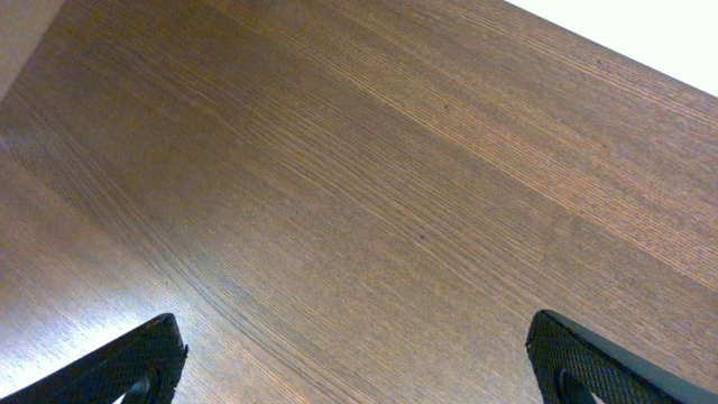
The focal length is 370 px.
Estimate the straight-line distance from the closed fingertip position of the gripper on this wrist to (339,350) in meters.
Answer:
0.27

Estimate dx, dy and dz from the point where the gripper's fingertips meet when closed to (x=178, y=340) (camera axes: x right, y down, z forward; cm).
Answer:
(-4.7, 0.3, 0.0)

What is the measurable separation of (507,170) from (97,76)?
47.6cm

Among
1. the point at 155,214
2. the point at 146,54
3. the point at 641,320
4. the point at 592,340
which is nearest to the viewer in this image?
the point at 592,340

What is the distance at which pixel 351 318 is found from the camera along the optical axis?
34.6 centimetres

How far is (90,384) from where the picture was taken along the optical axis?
64mm

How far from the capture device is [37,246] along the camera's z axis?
41.4cm

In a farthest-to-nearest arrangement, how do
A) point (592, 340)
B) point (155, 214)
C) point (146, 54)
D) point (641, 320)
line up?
point (146, 54) → point (155, 214) → point (641, 320) → point (592, 340)

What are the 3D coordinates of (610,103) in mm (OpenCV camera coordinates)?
(230, -91, 331)

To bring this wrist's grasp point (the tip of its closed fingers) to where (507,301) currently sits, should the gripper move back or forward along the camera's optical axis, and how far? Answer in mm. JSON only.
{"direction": "forward", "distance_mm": 230}

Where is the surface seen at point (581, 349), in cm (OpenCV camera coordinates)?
(4.5, 3.0, 7.4)

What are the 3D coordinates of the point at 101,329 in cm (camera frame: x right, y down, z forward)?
(-27.8, 13.6, 38.8)

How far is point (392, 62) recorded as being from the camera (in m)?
0.37

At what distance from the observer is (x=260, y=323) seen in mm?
360

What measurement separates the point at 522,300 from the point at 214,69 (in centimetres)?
39.5

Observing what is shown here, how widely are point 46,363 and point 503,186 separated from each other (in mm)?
515

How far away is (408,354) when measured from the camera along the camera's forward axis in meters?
0.33

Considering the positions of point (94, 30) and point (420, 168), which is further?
point (94, 30)

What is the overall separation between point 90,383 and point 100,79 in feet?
1.59

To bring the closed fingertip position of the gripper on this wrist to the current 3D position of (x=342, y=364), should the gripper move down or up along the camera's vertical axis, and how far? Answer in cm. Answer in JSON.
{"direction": "down", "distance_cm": 11.8}

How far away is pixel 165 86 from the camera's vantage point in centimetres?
41.2

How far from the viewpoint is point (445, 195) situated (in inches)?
13.60

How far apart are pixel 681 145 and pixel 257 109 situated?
1.319 feet

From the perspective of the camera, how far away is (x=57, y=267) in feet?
1.33

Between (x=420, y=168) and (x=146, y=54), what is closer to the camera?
(x=420, y=168)

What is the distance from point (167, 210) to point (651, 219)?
1.536ft
